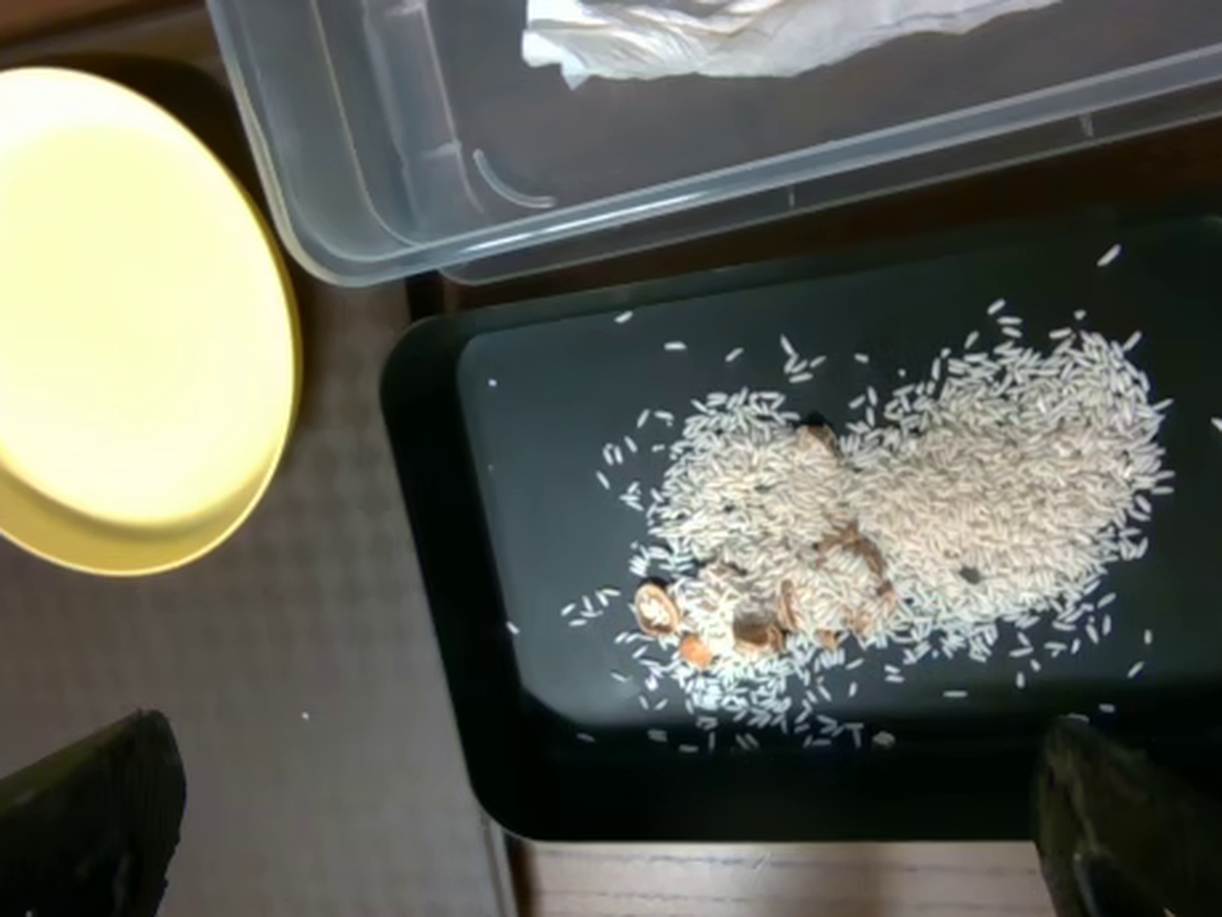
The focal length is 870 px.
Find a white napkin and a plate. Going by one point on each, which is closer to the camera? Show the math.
White napkin: pixel (617, 51), depth ≈ 24.6 cm
Plate: pixel (81, 291), depth ≈ 33.1 cm
Comparison: 24.6 < 33.1
Closer: white napkin
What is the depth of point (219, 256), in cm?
31.3
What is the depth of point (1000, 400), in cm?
26.8
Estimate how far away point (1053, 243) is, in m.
0.26
